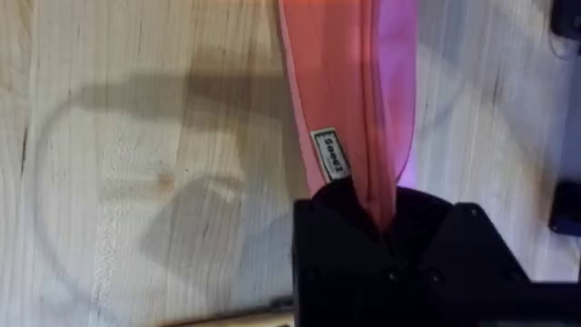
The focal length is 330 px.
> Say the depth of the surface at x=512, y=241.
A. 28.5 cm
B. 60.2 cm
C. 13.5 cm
A
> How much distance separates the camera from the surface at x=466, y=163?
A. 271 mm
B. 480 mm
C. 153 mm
A
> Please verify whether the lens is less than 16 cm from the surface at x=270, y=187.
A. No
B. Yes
A
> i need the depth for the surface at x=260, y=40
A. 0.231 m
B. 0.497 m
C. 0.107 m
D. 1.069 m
A
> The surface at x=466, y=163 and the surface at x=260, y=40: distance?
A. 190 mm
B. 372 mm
A
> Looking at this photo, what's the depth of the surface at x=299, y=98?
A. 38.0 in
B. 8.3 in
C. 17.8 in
B
